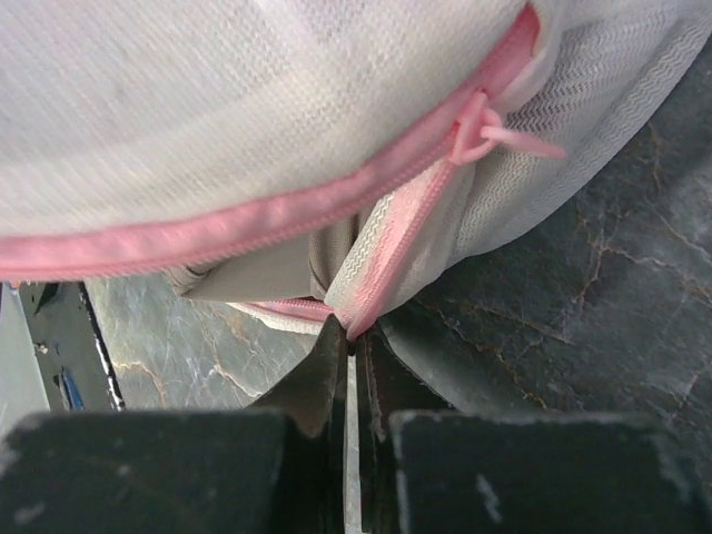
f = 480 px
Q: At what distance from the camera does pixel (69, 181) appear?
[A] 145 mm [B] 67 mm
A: B
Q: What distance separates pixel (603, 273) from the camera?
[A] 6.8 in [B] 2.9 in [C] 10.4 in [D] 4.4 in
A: D
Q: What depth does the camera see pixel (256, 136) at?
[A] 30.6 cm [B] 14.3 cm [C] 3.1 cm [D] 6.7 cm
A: D
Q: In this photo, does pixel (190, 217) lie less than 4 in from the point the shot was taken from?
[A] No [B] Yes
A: B
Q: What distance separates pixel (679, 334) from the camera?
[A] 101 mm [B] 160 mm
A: A
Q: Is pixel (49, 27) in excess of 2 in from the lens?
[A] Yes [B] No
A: A
